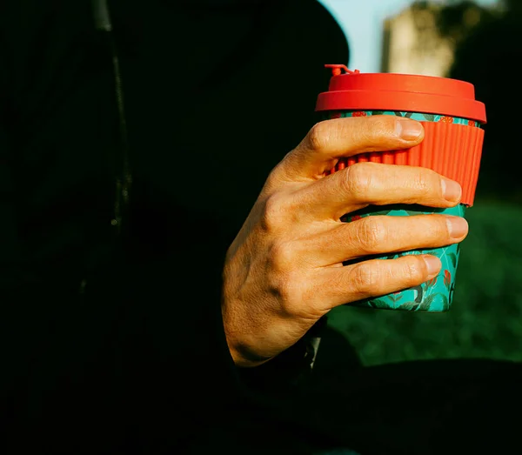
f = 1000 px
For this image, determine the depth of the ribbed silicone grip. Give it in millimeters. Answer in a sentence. The ribbed silicone grip appears at a camera distance of 537 mm.
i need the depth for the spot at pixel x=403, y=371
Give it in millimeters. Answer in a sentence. Measured from the camera, the spot at pixel x=403, y=371 is 718 mm away.
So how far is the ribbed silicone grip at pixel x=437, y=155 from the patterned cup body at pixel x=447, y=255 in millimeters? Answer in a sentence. From the ribbed silicone grip at pixel x=437, y=155 to the patterned cup body at pixel x=447, y=255 it is 60 mm.
